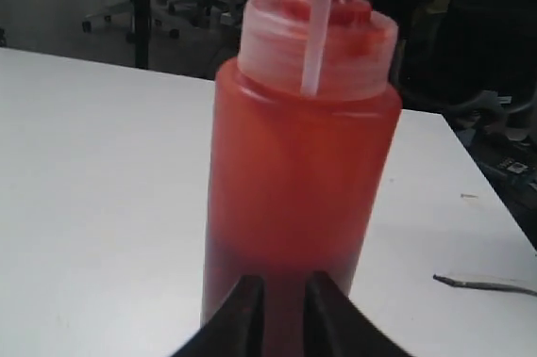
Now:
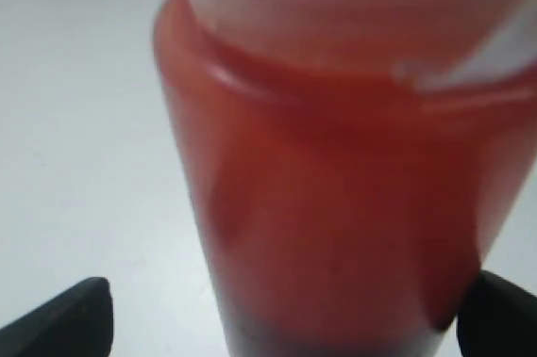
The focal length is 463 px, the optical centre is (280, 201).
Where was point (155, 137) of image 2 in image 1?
[111, 191]
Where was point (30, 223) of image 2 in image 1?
[10, 236]
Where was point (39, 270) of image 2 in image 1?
[17, 265]
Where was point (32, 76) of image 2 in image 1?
[12, 145]
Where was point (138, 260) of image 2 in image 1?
[96, 262]
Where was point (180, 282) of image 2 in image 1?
[128, 276]
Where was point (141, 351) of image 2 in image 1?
[97, 314]
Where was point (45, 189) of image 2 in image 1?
[23, 216]
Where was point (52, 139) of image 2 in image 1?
[28, 186]
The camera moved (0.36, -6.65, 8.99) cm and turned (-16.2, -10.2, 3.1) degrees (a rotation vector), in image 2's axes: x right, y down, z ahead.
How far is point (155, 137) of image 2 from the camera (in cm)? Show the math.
Match in image 1: (111, 191)
Lens distortion: small
With the camera's turn undone = (111, 191) rotated by (16.2, 10.2, -3.1) degrees = (191, 66)
Parallax in y = 66 - 137 = -71 px
Pixels from centre = 66 - 201 = -135 px
Depth = (focal length * move down - pixels from centre * move ahead) / parallax = (463 * (-6.65) - (-135) * 8.99) / (-71) = (-3078.95 - (-1213.65)) / (-71) = -1865.3 / (-71) = 26.3 cm
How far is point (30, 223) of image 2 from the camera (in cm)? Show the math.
Match in image 1: (10, 236)
Lens distortion: small
With the camera's turn undone = (10, 236) rotated by (16.2, 10.2, -3.1) degrees = (107, 118)
Parallax in y = 118 - 223 = -105 px
Pixels from centre = 118 - 201 = -83 px
Depth = (focal length * move down - pixels from centre * move ahead) / parallax = (463 * (-6.65) - (-83) * 8.99) / (-105) = (-3078.95 - (-746.17)) / (-105) = -2332.78 / (-105) = 22.2 cm
